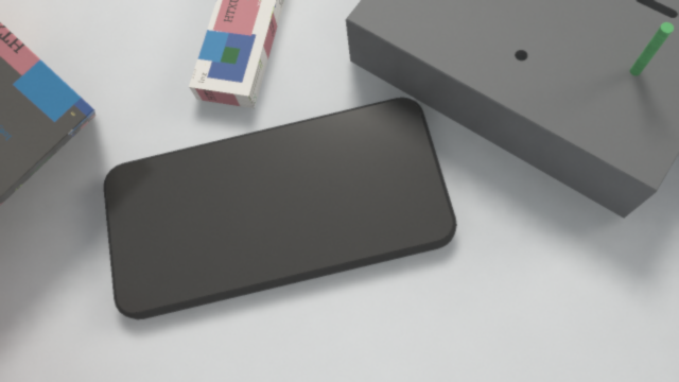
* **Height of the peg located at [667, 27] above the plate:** 1 in
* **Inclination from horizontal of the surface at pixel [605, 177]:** 90 degrees
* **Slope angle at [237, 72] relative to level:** 0 degrees
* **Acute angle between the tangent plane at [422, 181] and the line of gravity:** 90 degrees
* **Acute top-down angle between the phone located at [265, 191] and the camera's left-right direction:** 13 degrees
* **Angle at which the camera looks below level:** 70 degrees
